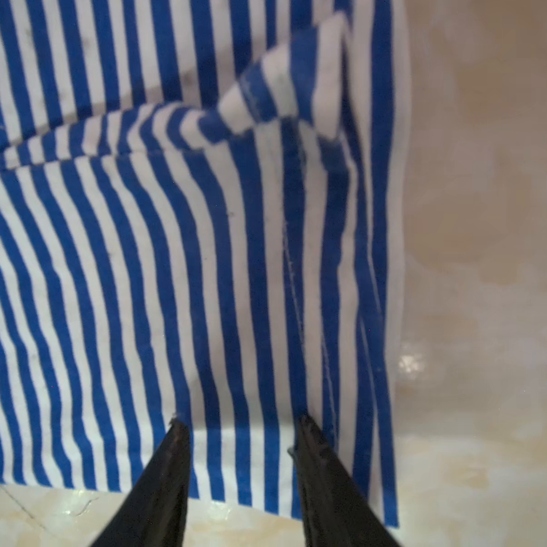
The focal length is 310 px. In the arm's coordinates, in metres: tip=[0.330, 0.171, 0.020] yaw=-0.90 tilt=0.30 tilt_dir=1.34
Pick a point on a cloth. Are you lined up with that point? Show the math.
Cloth: at (54, 284)
Spot straight below the gripper: (242, 419)
Offset right in the picture: about -0.061 m
Offset up in the picture: about 0.041 m
Picture right, in the arm's axes = (cos(yaw), sin(yaw)) = (cos(-0.90), sin(-0.90)) = (0.622, -0.783)
Picture up, in the arm's axes = (-sin(yaw), cos(yaw)) = (0.783, 0.622)
Move = offset right * picture right + offset up * picture up = -0.061 * (0.622, -0.783) + 0.041 * (0.783, 0.622) = (-0.006, 0.073) m
Target = tip + move = (0.330, 0.171) + (-0.006, 0.073) = (0.324, 0.244) m
Distance to move = sqrt((-0.006)^2 + 0.073^2) = 0.073 m
Lined up (within 0.02 m)? 0.073 >= 0.02, so no
